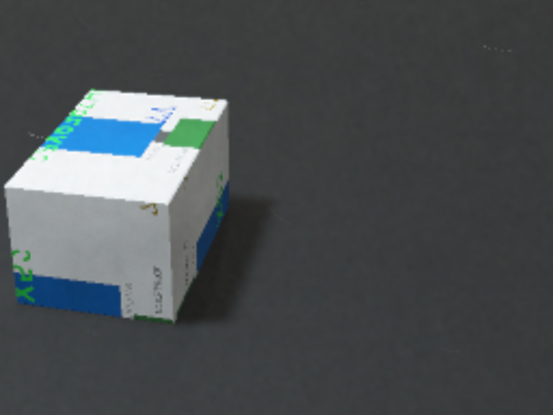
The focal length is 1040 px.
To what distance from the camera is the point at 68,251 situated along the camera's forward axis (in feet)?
1.554

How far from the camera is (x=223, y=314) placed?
490 mm

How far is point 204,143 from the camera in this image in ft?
1.656

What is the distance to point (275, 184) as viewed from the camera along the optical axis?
0.603 m

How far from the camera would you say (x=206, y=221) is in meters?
0.527

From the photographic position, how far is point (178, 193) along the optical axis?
0.465 meters

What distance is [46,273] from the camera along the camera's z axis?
0.482 m
